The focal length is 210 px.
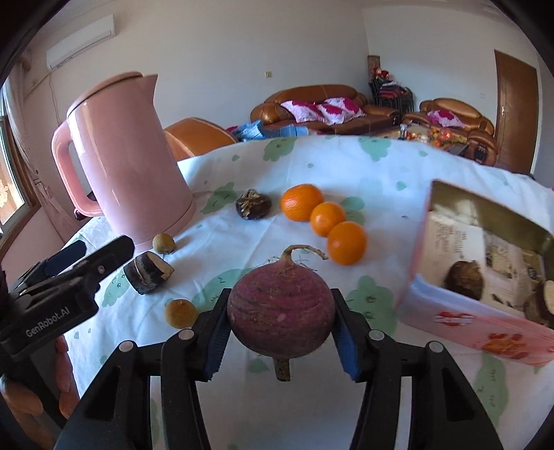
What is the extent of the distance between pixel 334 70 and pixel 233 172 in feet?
11.92

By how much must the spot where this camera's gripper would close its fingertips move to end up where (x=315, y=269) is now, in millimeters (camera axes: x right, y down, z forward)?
(31, -9, 55)

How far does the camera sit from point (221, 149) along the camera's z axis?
0.33m

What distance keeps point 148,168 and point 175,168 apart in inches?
1.95

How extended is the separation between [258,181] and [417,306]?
0.799ft

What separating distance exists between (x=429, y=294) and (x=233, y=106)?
266.5 centimetres

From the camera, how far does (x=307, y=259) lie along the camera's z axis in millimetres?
195

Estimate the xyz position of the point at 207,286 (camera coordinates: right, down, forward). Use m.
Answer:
(-0.066, 0.044, 0.186)

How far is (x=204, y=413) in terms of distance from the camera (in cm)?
9.9

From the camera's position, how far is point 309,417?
0.305 feet

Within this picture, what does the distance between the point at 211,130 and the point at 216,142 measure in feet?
0.39

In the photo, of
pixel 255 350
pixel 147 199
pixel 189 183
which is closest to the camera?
pixel 255 350

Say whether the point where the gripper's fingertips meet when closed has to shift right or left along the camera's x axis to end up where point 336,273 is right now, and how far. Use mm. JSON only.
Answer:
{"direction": "right", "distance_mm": 48}

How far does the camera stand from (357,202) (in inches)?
9.42

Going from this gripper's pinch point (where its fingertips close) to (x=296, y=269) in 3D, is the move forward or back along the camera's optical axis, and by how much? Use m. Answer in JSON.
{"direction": "back", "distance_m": 0.035}

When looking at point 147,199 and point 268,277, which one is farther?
point 147,199

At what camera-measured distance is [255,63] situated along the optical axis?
77.44 inches

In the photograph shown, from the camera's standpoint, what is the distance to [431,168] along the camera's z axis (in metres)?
0.20

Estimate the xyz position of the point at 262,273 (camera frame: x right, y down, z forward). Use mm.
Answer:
(-7, 16, 95)

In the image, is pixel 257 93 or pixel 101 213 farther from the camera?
pixel 257 93

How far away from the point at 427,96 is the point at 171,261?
4396mm

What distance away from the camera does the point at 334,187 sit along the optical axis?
25.4 cm

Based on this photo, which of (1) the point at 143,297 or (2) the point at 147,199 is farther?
(2) the point at 147,199

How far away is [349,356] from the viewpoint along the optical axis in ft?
0.23

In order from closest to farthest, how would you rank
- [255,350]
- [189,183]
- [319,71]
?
1. [255,350]
2. [189,183]
3. [319,71]

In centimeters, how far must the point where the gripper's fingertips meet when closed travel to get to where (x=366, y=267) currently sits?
8.9

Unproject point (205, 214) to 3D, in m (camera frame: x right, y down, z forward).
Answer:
(-0.101, -0.033, 0.281)
